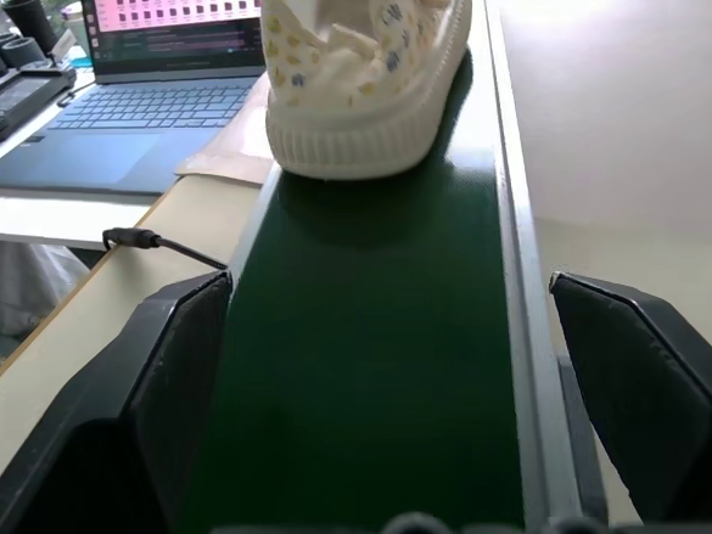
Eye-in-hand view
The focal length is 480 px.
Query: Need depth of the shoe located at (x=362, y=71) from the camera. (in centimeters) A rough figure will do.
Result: roughly 15 cm
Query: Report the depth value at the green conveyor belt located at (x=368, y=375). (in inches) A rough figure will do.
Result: roughly 4 in
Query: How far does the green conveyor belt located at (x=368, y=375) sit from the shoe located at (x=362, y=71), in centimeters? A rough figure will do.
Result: roughly 9 cm
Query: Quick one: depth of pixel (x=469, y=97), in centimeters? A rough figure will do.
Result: roughly 19 cm
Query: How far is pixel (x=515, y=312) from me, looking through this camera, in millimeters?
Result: roughly 123 mm
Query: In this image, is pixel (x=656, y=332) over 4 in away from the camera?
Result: no
